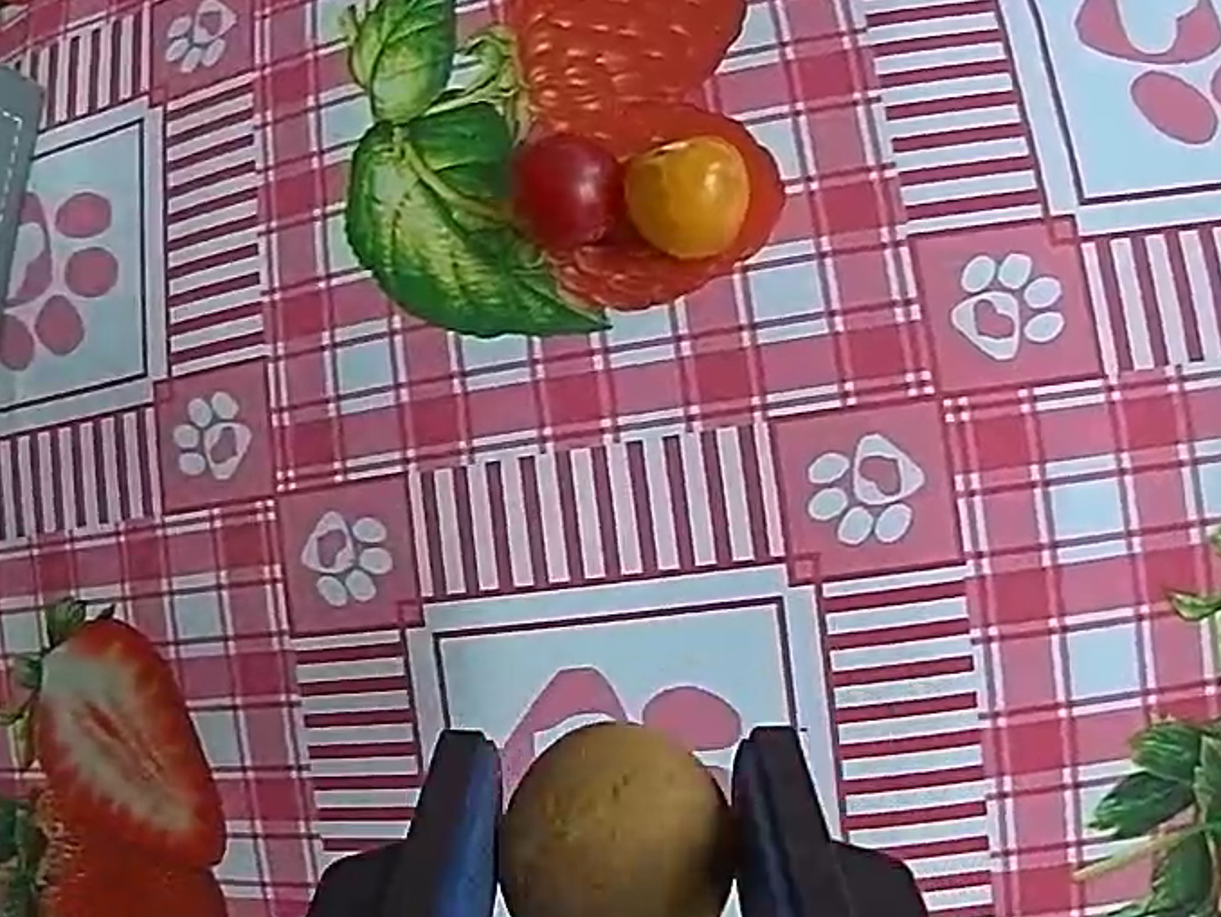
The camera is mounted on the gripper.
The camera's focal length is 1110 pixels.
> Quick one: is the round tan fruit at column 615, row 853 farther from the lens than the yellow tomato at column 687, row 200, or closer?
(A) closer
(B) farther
A
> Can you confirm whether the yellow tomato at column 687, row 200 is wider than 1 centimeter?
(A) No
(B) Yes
B
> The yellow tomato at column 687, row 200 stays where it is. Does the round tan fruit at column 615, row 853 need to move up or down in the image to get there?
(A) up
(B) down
A
